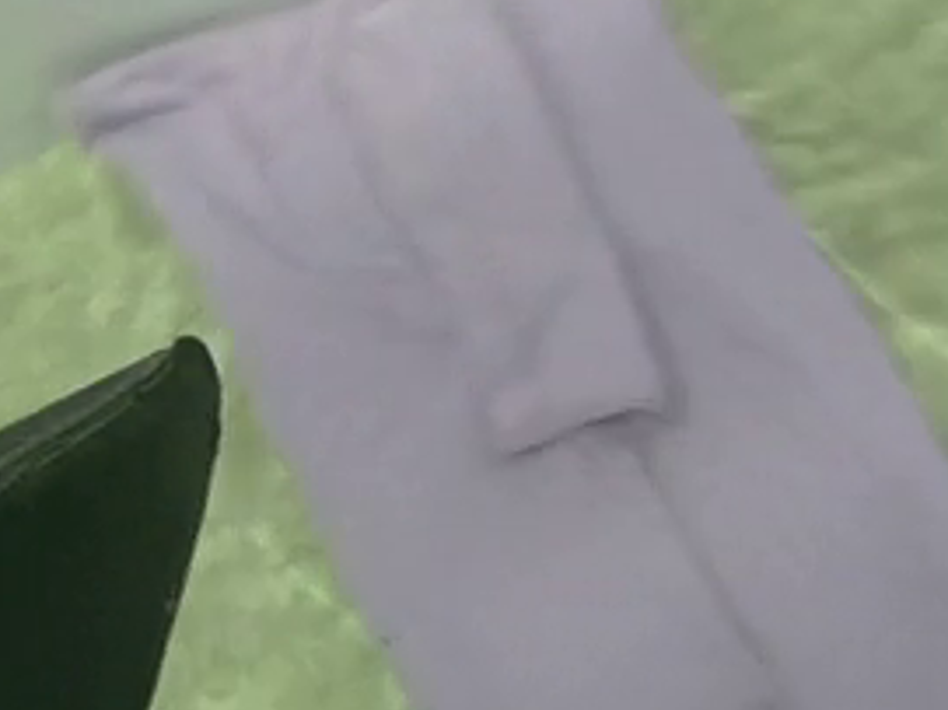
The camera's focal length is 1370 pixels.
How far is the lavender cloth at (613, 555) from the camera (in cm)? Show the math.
Actual size ≈ 20.9 cm
Endpoints: (400, 674), (905, 395)
Apparent size = √((905 − 400)² + (674 − 395)²) = 577 px
Depth = focal length × actual size ÷ apparent size = 1370 × 20.9 ÷ 577 = 49.6 cm
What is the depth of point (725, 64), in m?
0.579
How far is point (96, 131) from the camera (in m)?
0.532
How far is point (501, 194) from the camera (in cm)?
54.3
